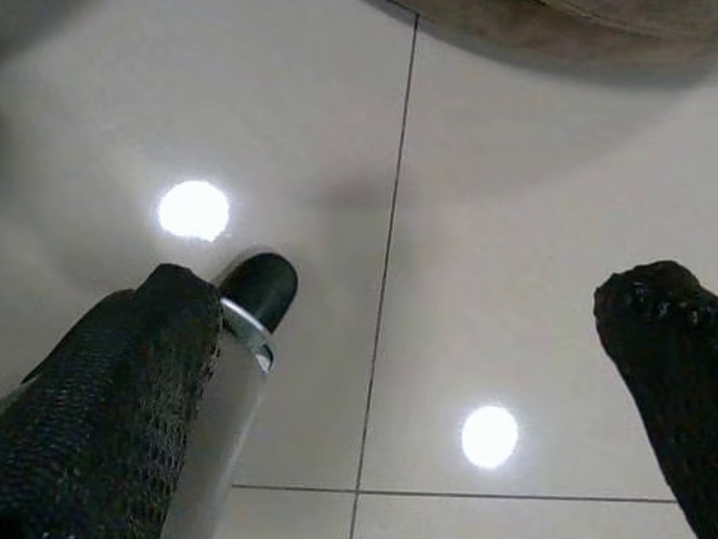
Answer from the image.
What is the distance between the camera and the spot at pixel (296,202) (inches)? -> Close to 23.4 inches.
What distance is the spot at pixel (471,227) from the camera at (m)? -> Estimated at 0.626 metres.
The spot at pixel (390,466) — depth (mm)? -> That's 643 millimetres.
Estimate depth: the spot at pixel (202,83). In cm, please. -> Roughly 56.8 centimetres from the viewpoint.
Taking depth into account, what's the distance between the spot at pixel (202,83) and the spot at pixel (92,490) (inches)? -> Roughly 22.0 inches in a straight line.
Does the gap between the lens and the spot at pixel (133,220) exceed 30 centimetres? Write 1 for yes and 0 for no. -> 1
